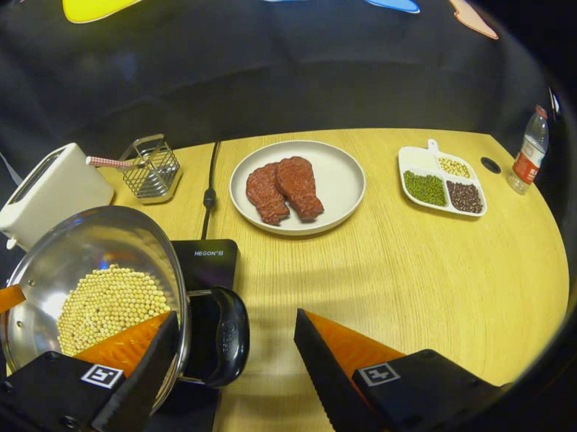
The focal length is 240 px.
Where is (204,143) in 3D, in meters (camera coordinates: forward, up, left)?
(0.499, 0.191, 0.186)

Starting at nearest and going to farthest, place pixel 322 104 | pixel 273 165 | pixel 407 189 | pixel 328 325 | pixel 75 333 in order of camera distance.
pixel 328 325 → pixel 75 333 → pixel 407 189 → pixel 273 165 → pixel 322 104

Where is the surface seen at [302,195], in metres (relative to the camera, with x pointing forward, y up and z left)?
(0.333, 0.032, -0.020)

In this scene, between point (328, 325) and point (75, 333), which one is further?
point (75, 333)

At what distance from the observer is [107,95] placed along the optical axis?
13.48 inches

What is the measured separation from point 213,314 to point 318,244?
16.6cm

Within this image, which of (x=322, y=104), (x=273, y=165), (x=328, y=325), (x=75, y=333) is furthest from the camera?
(x=322, y=104)

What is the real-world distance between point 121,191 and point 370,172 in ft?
1.631

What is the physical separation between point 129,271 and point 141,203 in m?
0.214

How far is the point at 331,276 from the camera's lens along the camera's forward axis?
0.273m

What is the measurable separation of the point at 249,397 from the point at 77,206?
0.428m

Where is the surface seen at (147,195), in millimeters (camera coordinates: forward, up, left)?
(358, 42, 242)

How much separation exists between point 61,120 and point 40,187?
322 mm

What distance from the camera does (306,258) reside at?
0.959 ft

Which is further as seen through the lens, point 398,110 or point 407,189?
point 398,110

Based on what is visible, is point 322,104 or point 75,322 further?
point 322,104

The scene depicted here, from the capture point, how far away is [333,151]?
0.396m

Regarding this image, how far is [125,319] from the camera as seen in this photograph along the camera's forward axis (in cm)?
17.0

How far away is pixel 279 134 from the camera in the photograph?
499 millimetres

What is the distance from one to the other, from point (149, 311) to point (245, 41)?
1.599 ft

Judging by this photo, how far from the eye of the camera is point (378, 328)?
22.4 centimetres

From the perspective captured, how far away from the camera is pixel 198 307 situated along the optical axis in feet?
0.632

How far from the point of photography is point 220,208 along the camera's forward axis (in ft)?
1.170
